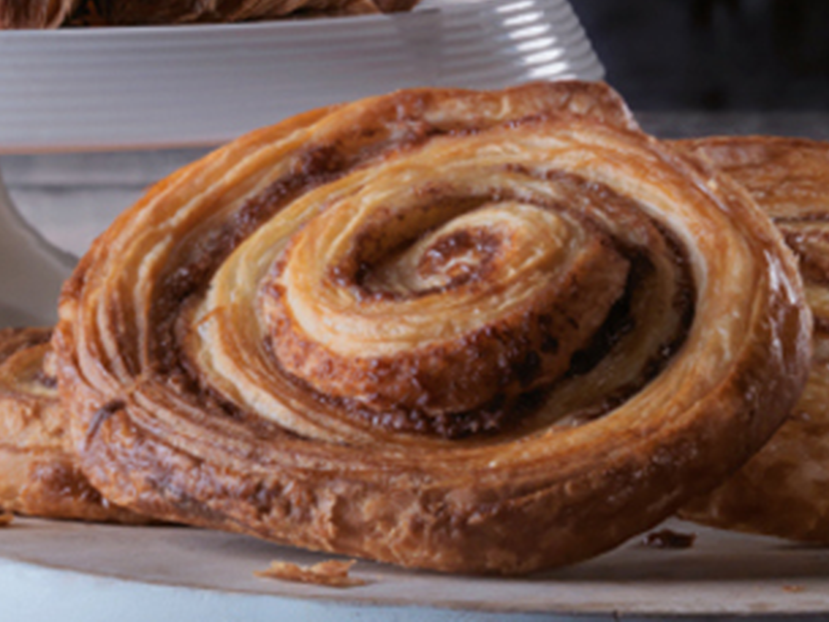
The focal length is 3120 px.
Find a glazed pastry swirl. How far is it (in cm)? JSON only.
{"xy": [433, 335], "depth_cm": 45.1}
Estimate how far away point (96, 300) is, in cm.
47.2
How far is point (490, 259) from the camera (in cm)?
45.9
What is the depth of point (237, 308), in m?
0.468
